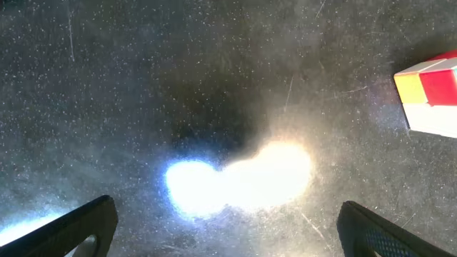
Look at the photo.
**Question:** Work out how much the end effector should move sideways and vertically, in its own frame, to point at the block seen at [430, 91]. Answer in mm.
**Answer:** right by 140 mm and up by 22 mm

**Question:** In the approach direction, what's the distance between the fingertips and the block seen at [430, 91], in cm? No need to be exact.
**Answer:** roughly 9 cm

